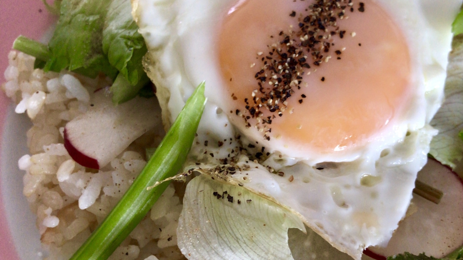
Operator: Camera distance of the fried egg seen at [310, 59]? Roughly is fine. Say it as you would aloud.
Robot: Eighteen centimetres
Operator: Guess how far the red radish slice seen at [432, 217] is from the lens. Roughly is fine. Say it as you would aloud.
Robot: Nineteen centimetres
Operator: What's the spatial distance between pixel [277, 89] and the red radish slice seen at [432, 217]? Roughly is fine. Say it as you would aloud.
Robot: Six centimetres
Operator: I'd like the distance from the camera to pixel [314, 25]. Roughly is fine. Say it as you would aloud.
Robot: Eighteen centimetres
